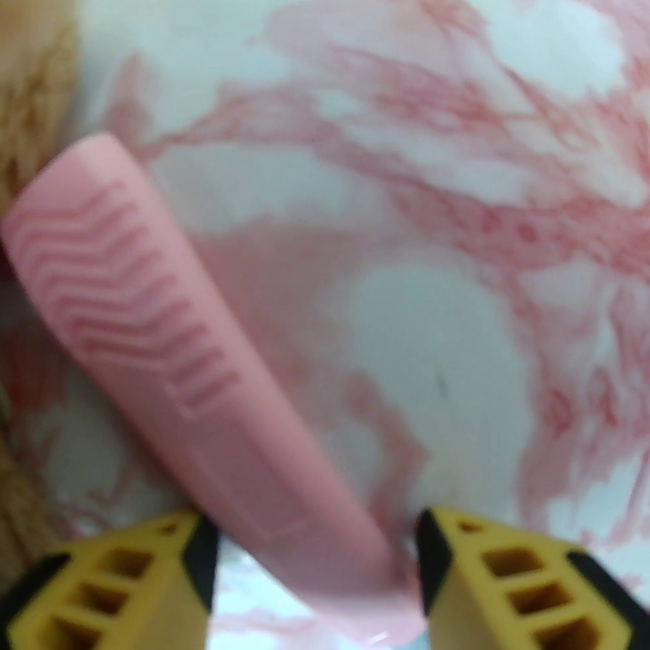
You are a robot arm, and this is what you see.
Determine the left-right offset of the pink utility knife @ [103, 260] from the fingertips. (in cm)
4.0 cm left
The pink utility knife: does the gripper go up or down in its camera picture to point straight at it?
up
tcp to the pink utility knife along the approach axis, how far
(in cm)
around 1.0 cm
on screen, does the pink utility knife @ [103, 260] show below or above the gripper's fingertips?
above
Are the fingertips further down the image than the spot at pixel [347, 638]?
no
